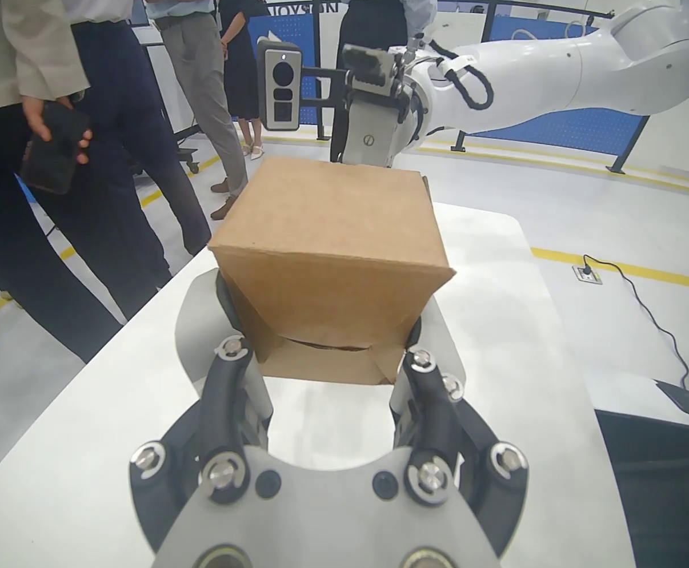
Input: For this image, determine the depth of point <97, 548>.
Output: Roughly 18 cm
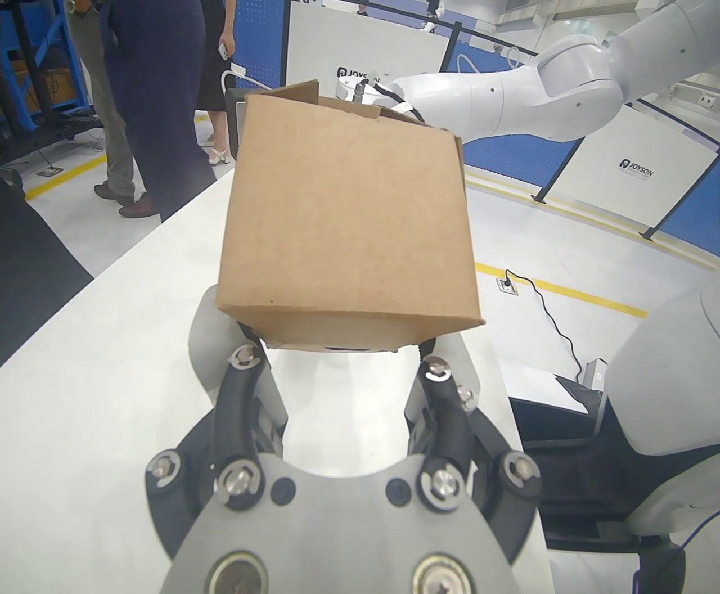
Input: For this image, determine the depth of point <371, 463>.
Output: Roughly 27 cm
